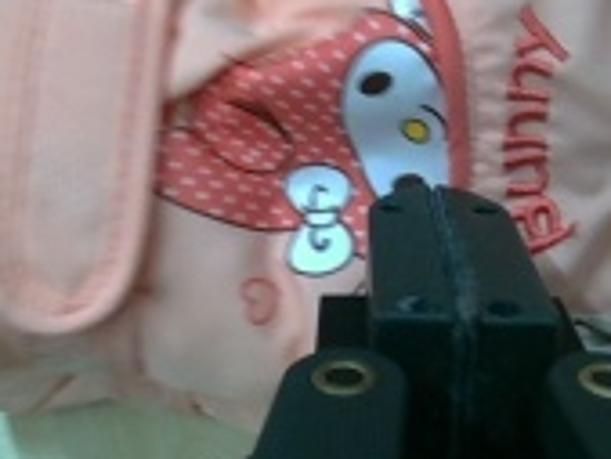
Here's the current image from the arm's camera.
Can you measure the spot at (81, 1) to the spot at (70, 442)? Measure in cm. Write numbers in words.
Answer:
ten centimetres
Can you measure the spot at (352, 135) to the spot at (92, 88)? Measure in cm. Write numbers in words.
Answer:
four centimetres
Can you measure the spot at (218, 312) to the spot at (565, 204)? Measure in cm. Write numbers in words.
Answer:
six centimetres
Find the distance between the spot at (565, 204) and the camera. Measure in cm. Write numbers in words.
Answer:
ten centimetres
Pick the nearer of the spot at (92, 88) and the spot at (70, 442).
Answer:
the spot at (92, 88)
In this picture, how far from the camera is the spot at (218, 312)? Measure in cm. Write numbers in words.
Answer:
thirteen centimetres
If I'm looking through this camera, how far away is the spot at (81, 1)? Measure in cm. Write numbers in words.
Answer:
twelve centimetres
